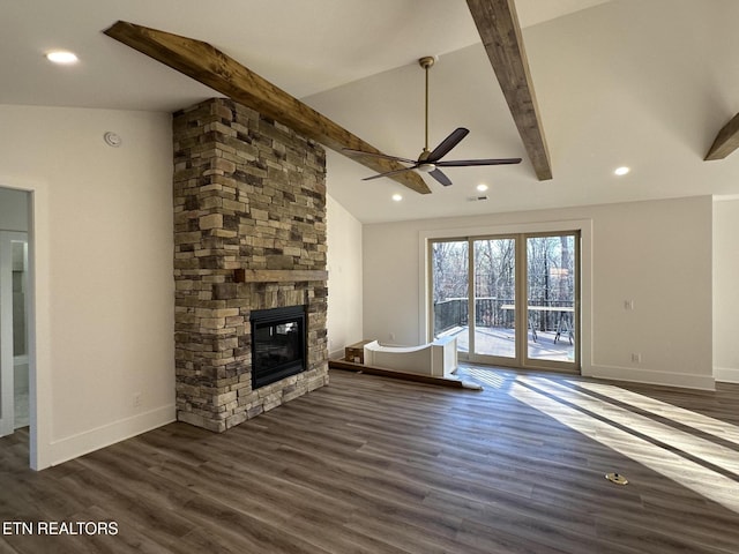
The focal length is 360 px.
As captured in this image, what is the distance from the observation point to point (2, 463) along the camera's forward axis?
2.85 metres

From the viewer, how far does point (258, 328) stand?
3908mm

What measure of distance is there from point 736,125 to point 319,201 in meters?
4.32

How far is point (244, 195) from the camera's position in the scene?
3.63 meters

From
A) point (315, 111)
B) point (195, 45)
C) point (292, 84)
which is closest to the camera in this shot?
point (195, 45)

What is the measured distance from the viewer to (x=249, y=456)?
2.97 metres

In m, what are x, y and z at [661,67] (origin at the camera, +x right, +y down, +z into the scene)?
(2.55, -1.83, 3.12)

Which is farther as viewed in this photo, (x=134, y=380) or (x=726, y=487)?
(x=134, y=380)

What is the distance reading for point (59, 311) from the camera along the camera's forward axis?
2883mm

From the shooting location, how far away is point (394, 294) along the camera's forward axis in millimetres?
6996

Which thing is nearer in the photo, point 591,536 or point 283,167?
point 591,536

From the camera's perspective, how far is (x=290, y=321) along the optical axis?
4.39 metres

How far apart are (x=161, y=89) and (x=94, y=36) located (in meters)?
0.94

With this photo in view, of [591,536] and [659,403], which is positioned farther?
[659,403]

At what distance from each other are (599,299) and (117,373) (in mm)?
6158

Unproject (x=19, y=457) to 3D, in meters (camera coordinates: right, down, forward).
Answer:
(-2.90, 1.50, 2.95)

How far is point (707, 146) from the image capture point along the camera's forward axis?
153 inches

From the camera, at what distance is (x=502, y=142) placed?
4164 millimetres

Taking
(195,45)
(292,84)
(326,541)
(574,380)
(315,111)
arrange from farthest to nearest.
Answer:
(574,380), (315,111), (292,84), (195,45), (326,541)

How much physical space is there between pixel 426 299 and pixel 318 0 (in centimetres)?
520

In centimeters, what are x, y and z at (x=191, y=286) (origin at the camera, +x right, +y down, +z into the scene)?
(-178, 10, 356)

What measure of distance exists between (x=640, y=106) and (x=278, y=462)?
4703 mm

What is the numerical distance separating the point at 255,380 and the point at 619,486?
3.32 meters
